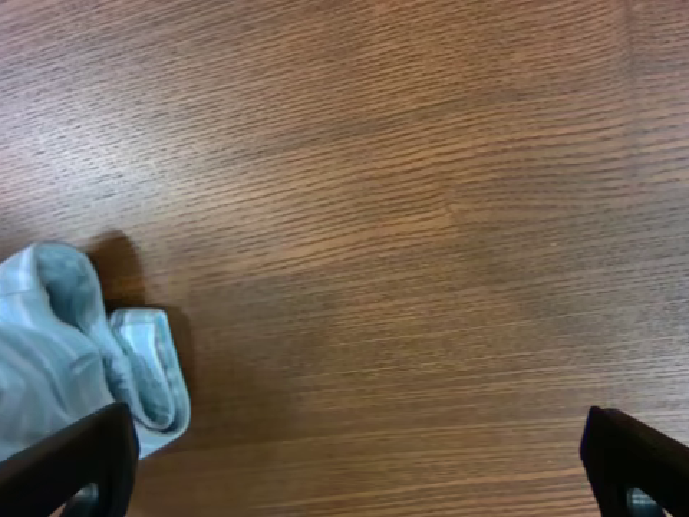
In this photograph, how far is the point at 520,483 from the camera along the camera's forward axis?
0.710 ft

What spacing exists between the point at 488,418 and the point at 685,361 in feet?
0.29

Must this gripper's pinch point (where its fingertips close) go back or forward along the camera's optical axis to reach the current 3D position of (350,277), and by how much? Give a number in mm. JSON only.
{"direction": "forward", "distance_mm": 112}

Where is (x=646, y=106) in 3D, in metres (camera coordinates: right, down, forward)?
(0.116, -0.058, 0.170)

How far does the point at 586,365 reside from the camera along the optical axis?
0.20 m

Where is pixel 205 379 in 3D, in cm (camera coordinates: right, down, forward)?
(-6.7, 5.9, 23.1)

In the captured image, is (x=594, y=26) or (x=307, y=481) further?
(x=307, y=481)

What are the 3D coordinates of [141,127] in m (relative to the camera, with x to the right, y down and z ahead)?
(-0.088, -0.057, 0.207)

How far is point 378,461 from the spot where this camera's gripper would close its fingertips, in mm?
147

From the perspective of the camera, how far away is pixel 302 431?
0.752ft

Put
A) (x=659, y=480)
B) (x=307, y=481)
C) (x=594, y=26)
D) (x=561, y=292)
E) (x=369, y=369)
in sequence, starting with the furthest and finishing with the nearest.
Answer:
1. (x=307, y=481)
2. (x=369, y=369)
3. (x=561, y=292)
4. (x=594, y=26)
5. (x=659, y=480)

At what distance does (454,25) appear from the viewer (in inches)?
6.91

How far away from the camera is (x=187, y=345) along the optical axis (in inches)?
9.00

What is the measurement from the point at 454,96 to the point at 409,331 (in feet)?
0.33

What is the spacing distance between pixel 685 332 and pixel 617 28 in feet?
0.41

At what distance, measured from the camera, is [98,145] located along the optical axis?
0.696ft

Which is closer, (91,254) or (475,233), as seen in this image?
(475,233)

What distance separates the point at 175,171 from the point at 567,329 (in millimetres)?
184

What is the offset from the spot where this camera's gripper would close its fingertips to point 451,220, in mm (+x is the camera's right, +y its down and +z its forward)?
(40, -50, 98)

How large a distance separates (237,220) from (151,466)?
0.14m

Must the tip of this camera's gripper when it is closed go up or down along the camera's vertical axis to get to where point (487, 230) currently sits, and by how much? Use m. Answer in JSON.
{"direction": "up", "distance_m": 0.046}

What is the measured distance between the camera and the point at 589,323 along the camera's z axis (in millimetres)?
193

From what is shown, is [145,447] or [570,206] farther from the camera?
[145,447]

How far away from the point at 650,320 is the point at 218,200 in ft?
0.63

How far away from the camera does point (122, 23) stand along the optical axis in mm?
197

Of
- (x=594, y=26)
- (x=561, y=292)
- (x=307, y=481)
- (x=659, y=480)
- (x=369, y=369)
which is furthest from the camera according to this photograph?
(x=307, y=481)

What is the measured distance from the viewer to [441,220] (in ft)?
0.64
